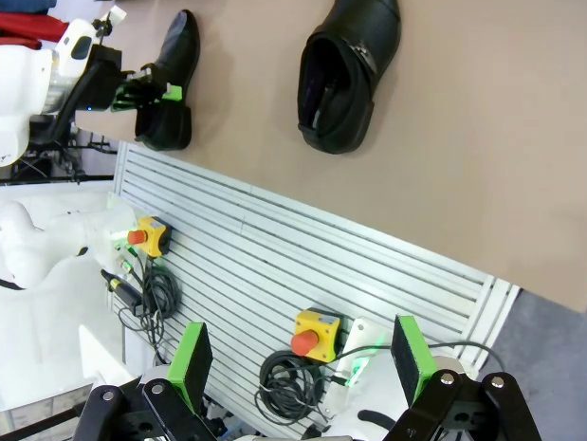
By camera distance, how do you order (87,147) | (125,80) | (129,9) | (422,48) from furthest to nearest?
1. (87,147)
2. (129,9)
3. (125,80)
4. (422,48)

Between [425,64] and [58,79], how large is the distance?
45.9cm

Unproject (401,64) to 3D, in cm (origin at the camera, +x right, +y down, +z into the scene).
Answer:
(13.6, -19.9, 39.3)

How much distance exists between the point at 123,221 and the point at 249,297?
419 mm

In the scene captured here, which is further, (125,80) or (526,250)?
(125,80)

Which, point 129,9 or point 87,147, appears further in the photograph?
point 87,147

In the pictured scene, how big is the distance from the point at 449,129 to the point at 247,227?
455 mm

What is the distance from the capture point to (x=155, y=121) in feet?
1.667

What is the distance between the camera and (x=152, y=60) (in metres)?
0.633

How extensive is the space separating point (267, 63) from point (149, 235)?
1.708 ft

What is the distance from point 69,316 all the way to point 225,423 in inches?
57.87

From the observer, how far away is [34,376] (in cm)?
153.5

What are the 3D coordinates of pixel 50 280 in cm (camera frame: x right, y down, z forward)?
(-134.1, 32.2, 155.8)

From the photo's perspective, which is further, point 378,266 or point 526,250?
point 378,266

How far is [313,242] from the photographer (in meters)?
0.638

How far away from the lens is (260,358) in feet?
2.406

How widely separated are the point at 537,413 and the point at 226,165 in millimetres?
1533

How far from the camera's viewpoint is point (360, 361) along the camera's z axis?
575 mm

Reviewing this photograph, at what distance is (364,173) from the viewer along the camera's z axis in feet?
1.432

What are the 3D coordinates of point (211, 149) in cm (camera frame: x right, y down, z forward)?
(-13.7, -12.0, 56.4)

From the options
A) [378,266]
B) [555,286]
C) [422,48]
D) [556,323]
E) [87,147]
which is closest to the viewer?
[555,286]

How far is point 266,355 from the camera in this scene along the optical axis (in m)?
0.722

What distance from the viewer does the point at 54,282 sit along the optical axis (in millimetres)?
1585
